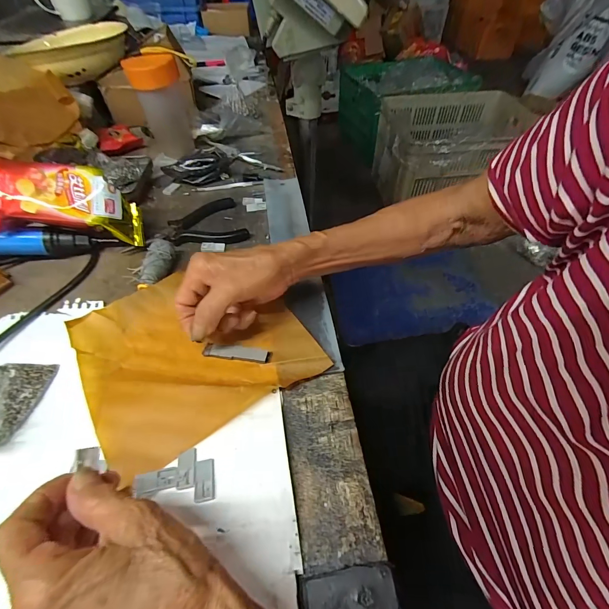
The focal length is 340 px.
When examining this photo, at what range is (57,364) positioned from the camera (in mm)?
321

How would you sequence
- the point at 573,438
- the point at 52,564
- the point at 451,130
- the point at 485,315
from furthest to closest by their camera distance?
the point at 451,130 > the point at 485,315 > the point at 573,438 > the point at 52,564

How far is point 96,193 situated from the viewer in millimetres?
389

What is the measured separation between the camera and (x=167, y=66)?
1.637ft

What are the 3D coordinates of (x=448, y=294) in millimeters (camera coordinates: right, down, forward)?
(478, -32, 1120)

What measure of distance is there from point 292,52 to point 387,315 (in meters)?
0.792

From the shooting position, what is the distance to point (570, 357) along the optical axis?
197mm

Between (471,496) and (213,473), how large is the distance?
204 mm

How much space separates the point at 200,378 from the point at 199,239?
0.658 feet

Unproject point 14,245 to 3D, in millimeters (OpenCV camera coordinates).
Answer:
(-346, -70, 401)

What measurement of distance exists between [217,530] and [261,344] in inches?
5.97

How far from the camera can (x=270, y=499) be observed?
9.46 inches

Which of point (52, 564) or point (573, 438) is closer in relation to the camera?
point (52, 564)

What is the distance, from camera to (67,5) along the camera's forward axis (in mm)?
921

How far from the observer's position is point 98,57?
61.7 cm

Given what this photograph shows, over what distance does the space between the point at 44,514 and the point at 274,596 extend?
143mm

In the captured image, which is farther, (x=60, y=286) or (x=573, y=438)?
(x=60, y=286)

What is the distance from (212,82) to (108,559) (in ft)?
3.263

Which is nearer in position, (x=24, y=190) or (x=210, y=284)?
(x=210, y=284)

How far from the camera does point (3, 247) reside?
39.9 centimetres

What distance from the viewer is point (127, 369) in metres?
0.314

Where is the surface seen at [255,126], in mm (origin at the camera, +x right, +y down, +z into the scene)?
(-94, -346, 651)

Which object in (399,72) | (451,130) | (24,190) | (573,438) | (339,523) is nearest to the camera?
(573,438)
